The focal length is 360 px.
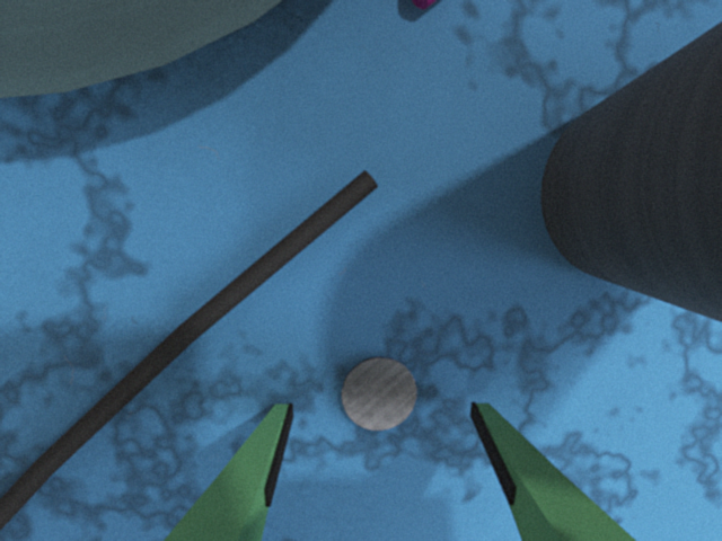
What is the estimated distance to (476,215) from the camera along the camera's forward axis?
0.10 m

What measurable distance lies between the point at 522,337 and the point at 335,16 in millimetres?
101

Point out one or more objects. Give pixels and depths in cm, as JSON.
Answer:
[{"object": "coin", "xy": [379, 393], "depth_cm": 10.3}]

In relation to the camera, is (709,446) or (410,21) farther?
(709,446)

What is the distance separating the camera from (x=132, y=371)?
94 millimetres

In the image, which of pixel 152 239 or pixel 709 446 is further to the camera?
pixel 709 446

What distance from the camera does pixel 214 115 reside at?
0.304 feet

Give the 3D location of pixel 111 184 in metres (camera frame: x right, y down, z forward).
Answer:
(-0.063, -0.022, 0.092)

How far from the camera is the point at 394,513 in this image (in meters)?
0.11

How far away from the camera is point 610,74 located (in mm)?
101

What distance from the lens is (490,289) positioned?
4.12 inches

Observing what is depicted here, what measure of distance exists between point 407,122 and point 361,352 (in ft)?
0.21

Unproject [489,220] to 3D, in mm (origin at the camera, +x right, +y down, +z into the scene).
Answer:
(36, -14, 102)

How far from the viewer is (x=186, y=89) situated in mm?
92

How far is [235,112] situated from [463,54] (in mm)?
62

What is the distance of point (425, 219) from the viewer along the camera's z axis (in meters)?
0.10

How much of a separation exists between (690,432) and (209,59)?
179 millimetres
